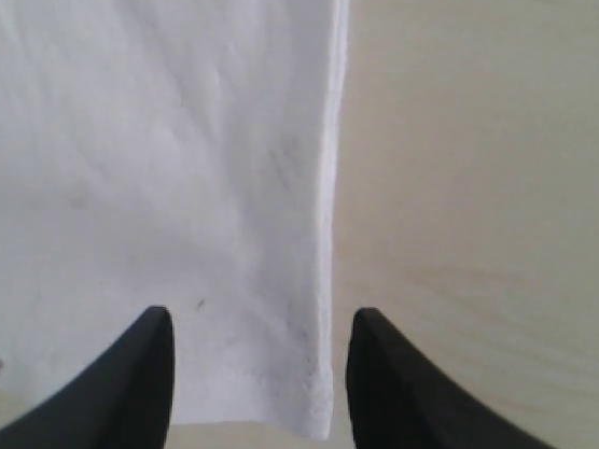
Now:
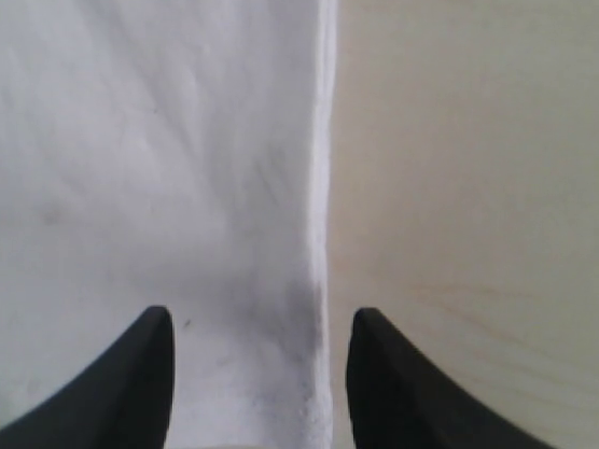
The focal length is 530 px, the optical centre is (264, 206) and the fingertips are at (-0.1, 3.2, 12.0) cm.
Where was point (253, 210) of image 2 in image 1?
[266, 195]
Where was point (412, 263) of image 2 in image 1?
[410, 246]
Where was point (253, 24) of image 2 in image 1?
[274, 26]
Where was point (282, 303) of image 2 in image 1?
[289, 283]
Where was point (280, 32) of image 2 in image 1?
[297, 34]
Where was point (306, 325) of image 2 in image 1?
[311, 304]
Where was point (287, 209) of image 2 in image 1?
[297, 194]
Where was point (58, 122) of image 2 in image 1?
[90, 112]
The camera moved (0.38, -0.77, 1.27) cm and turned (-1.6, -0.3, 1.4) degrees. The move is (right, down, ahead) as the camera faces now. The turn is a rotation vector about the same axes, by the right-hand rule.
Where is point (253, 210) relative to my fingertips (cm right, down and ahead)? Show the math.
Match in image 1: (266, 195)
Lens distortion: small
Corrected for the turn = (266, 195) rotated by (1.6, 0.3, -1.4) degrees = (268, 180)
Disparity in y = 180 - 210 = -30 px
Pixels from centre = 180 - 206 = -26 px
Depth = (focal length * move down - pixels from centre * move ahead) / disparity = (530 * (-0.77) - (-26) * 1.27) / (-30) = (-408.1 - (-33.02)) / (-30) = -375.08 / (-30) = 12.5 cm
Right of the camera = (x - centre x) * depth / focal length = (253 - 264) * 12.5 / 530 = -0.3 cm
Down from the camera = (y - centre y) * depth / focal length = (210 - 206) * 12.5 / 530 = 0.1 cm
From the fingertips = (right, down, depth) - fingertips = (-0.3, 0.1, 12.5) - (-0.1, 3.2, 12.0) = (-0.2, -3.1, 0.5) cm
Between the fingers? no
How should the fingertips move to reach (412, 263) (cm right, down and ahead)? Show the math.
Match in image 1: (410, 246)
Lens distortion: small
Corrected for the turn = (410, 246) rotated by (1.6, 0.3, -1.4) degrees = (414, 228)
Disparity in y = 228 - 263 = -35 px
Pixels from centre = 228 - 206 = 22 px
Depth = (focal length * move down - pixels from centre * move ahead) / disparity = (530 * (-0.77) - 22 * 1.27) / (-35) = (-408.1 - 27.94) / (-35) = -436.04 / (-35) = 12.5 cm
Right of the camera = (x - centre x) * depth / focal length = (412 - 264) * 12.5 / 530 = 3.5 cm
Down from the camera = (y - centre y) * depth / focal length = (263 - 206) * 12.5 / 530 = 1.3 cm
From the fingertips = (right, down, depth) - fingertips = (3.5, 1.3, 12.5) - (-0.1, 3.2, 12.0) = (3.6, -1.9, 0.5) cm
Between the fingers? maybe
